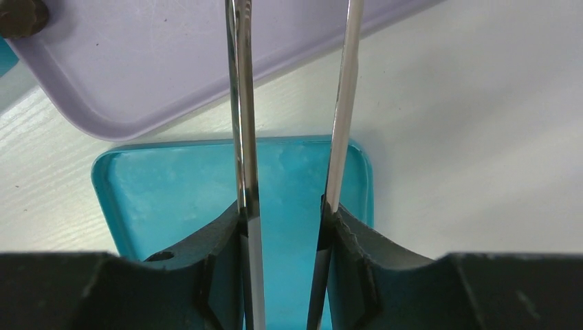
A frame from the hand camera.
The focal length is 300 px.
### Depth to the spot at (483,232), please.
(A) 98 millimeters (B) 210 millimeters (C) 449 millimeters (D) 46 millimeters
(B)

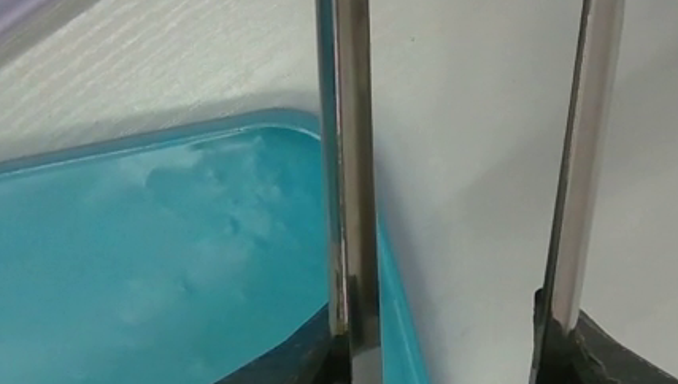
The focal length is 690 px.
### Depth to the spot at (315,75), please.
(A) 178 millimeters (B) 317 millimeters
(A)

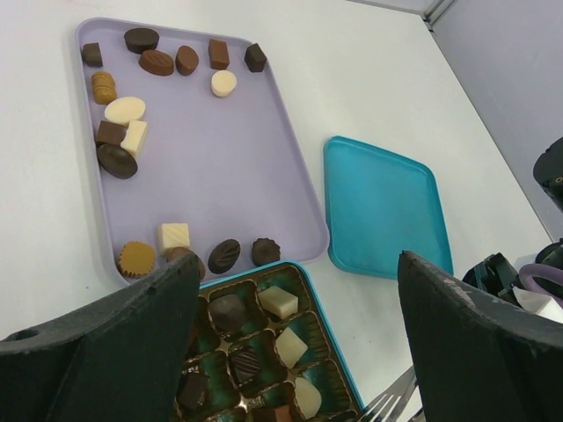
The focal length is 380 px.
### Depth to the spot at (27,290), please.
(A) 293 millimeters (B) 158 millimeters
(A)

